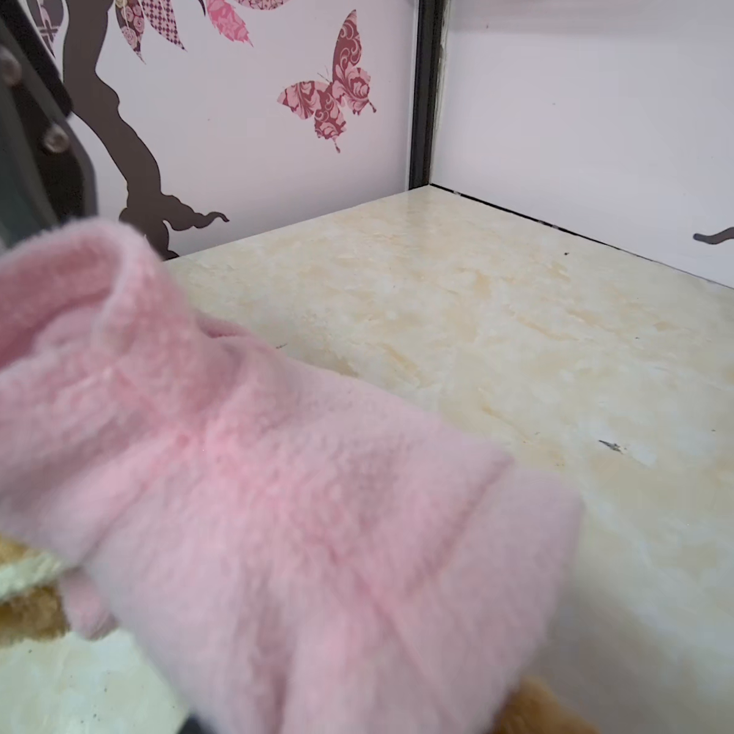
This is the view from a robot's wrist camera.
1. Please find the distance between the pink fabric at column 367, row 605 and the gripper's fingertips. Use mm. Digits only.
38
